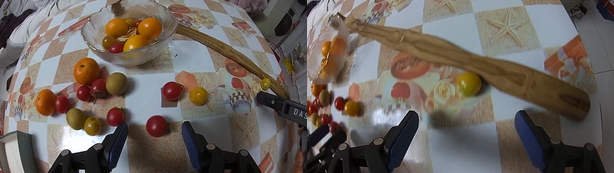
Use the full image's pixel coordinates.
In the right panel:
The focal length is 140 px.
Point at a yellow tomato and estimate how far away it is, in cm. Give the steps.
Pixel: (468, 84)
Edge pixels: (464, 72), (475, 94)
Apparent span = sqrt((475 - 464)**2 + (94 - 72)**2) = 25 px
True span ~ 2.2 cm
Distance = focal length * true span / apparent span = 140 * 2.2 / 25 = 12.3 cm
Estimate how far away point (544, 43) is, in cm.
13.5
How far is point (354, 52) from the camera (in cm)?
17.2
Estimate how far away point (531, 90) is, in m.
0.114
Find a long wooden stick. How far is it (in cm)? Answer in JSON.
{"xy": [469, 61], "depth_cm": 13.0}
